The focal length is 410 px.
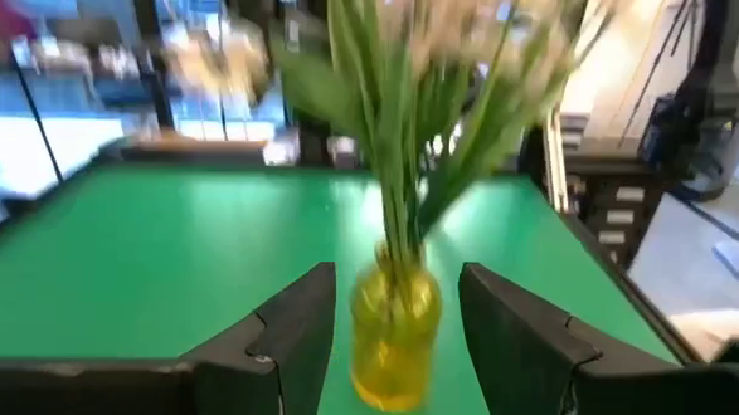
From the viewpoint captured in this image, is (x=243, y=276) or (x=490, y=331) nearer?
(x=490, y=331)

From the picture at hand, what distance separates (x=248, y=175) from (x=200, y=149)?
11.7 centimetres

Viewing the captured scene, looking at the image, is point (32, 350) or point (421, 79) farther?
point (32, 350)

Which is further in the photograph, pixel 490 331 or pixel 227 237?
pixel 227 237

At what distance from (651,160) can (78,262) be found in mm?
954

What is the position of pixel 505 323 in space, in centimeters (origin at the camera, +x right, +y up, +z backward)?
(2.5, -2.2, -7.6)

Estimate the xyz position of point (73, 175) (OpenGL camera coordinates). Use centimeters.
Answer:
(-48.2, 5.2, -64.9)

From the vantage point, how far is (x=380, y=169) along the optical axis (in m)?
0.182

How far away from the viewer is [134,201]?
594mm

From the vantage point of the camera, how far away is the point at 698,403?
0.120ft

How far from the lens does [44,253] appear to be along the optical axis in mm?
474

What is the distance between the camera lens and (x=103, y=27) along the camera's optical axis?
1.884 m

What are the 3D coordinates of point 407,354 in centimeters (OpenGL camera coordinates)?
(2.5, -9.6, -26.7)

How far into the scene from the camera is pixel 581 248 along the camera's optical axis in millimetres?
538

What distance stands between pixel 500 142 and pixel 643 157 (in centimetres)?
77.9

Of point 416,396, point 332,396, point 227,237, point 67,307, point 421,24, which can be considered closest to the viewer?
point 332,396

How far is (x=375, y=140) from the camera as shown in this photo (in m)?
0.171

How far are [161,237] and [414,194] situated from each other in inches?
16.91

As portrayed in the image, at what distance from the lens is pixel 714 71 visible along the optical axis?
2.257ft

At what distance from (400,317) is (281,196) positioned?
41.5 centimetres

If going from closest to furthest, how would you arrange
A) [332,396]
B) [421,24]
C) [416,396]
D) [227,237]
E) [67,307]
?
1. [332,396]
2. [421,24]
3. [416,396]
4. [67,307]
5. [227,237]

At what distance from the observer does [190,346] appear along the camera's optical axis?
0.368 m

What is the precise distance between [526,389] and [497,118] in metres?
0.133
